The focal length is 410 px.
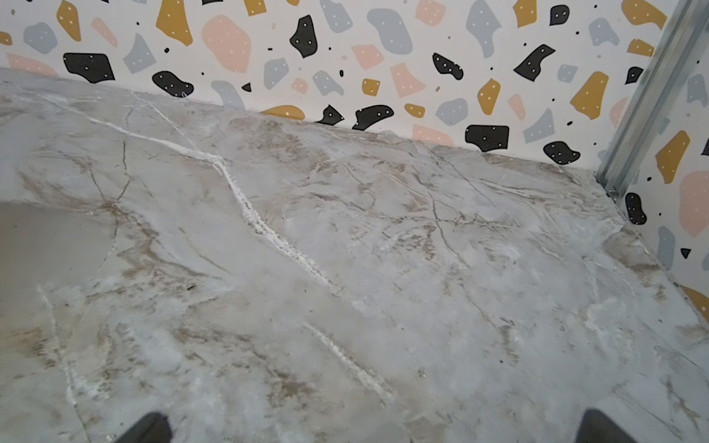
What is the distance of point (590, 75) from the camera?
468mm

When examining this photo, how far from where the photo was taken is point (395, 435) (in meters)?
0.216

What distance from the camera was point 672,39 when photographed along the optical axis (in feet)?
1.399

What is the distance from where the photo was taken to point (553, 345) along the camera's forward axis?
0.274 m

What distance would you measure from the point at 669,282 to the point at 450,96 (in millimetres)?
288

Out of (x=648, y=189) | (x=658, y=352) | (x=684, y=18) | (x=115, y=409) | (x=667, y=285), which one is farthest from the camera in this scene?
(x=648, y=189)

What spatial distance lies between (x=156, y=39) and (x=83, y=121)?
13.5 cm

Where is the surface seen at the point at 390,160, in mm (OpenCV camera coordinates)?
(40, -62, 442)

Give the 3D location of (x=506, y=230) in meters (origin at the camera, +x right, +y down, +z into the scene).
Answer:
(0.139, 0.007, 0.370)

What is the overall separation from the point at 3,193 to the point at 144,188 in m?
0.092

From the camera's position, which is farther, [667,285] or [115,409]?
[667,285]

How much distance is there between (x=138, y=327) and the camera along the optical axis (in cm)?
24.6

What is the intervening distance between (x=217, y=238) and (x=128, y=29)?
0.323 meters

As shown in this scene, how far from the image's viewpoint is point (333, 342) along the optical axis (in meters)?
0.255

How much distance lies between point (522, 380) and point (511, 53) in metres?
0.355

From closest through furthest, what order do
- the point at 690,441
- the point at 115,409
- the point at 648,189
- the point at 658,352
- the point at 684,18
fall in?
the point at 115,409, the point at 690,441, the point at 658,352, the point at 684,18, the point at 648,189

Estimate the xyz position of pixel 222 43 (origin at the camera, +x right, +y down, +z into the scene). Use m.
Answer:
(-0.154, -0.197, 0.485)

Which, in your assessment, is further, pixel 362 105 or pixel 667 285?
pixel 362 105

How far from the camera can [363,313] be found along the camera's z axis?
275mm

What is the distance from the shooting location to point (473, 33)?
455 mm

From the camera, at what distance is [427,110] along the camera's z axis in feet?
1.659

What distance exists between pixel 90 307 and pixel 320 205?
175mm

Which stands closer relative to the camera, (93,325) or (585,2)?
(93,325)
